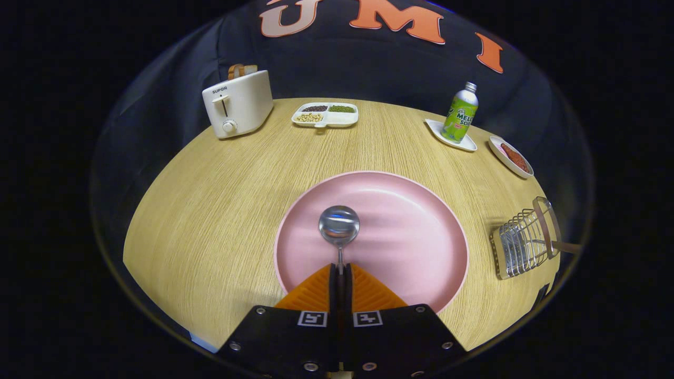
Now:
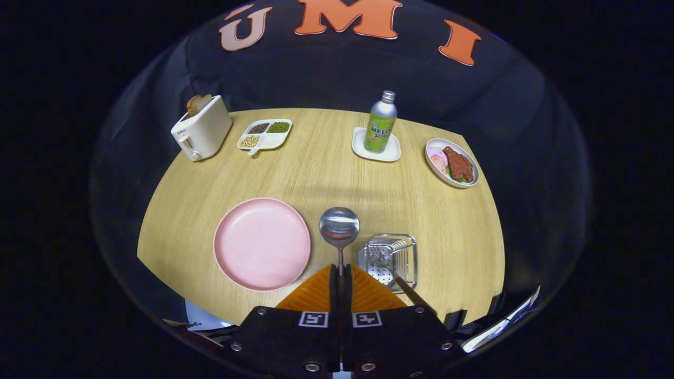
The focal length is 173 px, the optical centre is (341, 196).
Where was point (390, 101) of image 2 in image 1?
[474, 91]
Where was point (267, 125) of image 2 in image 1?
[325, 107]
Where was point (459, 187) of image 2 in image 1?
[524, 178]
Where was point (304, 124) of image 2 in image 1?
[368, 111]
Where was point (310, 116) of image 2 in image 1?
[369, 105]
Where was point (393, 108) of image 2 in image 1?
[475, 97]
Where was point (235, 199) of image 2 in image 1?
[302, 180]
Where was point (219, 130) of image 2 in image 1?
[264, 103]
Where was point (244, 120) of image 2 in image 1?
[288, 104]
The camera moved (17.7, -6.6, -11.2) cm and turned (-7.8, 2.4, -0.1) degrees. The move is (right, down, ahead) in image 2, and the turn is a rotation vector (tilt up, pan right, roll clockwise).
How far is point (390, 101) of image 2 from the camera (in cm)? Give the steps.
Same point in image 1: (474, 91)
Lens distortion: too large to triangulate
Depth by eye: about 30.0 cm
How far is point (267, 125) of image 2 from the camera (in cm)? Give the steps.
Same point in image 1: (325, 107)
Lens distortion: too large to triangulate
Depth by eye: about 46.8 cm
